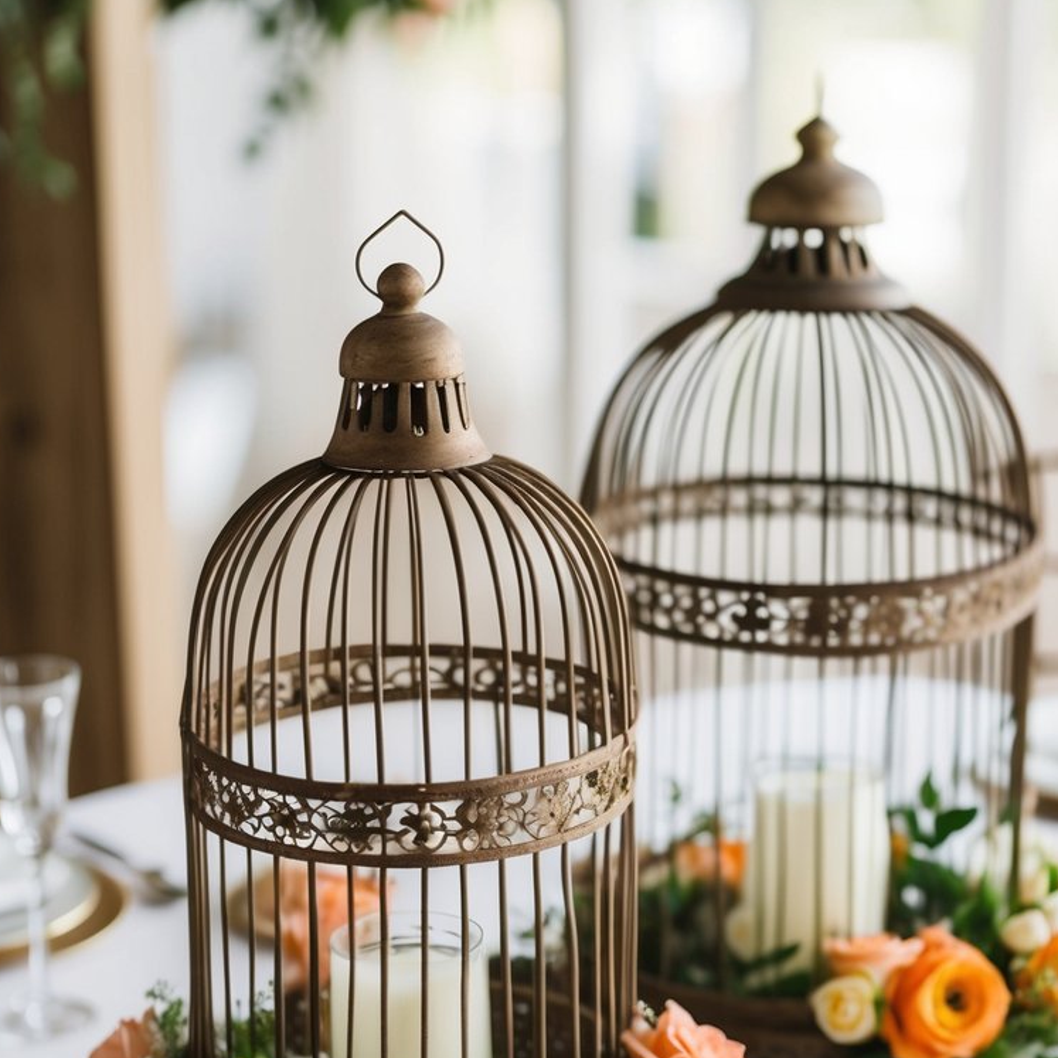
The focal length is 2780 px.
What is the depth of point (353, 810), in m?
0.96
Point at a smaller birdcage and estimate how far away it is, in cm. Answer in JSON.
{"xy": [407, 805], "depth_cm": 97.4}
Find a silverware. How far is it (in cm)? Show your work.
Position in the image: (135, 868)
Edge pixels: (71, 832), (184, 895)
Apparent span = sqrt((184 - 71)^2 + (895 - 832)^2) = 129 px
Physical span ≈ 6.4 cm
Depth = focal length * physical span / apparent span = 2780 * 6.4 / 129 = 137.9 cm
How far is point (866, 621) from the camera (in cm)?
111.3
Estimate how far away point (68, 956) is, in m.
1.29
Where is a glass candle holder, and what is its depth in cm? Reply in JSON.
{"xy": [412, 1010], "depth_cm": 100.9}
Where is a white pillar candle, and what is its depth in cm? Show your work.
Position in the image: (812, 861)
Edge pixels: (791, 965), (847, 766)
Apparent span = sqrt((847 - 791)^2 + (965 - 766)^2) = 207 px
Physical span ≈ 8.7 cm
Depth = focal length * physical span / apparent span = 2780 * 8.7 / 207 = 116.8 cm
